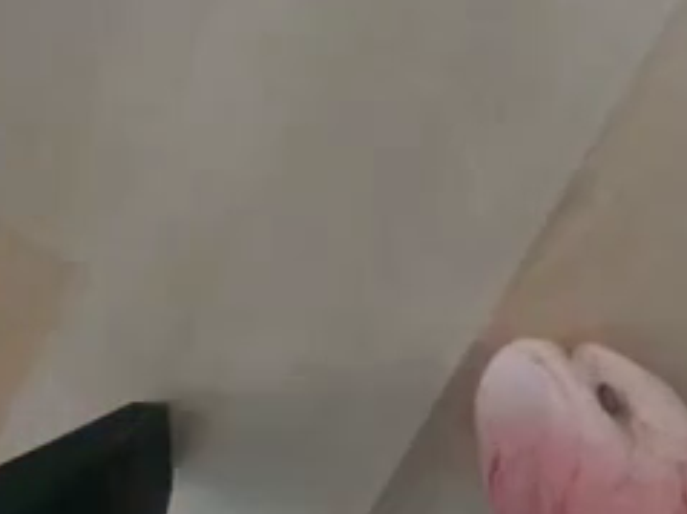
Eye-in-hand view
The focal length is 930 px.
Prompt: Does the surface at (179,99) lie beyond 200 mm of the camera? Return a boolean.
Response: false

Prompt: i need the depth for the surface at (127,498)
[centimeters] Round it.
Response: 10

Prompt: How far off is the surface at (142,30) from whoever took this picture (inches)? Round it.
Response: 4

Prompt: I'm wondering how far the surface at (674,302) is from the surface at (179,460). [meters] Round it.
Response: 0.06

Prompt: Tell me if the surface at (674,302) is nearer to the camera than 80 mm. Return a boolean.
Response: false

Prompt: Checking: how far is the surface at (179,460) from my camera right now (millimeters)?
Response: 118

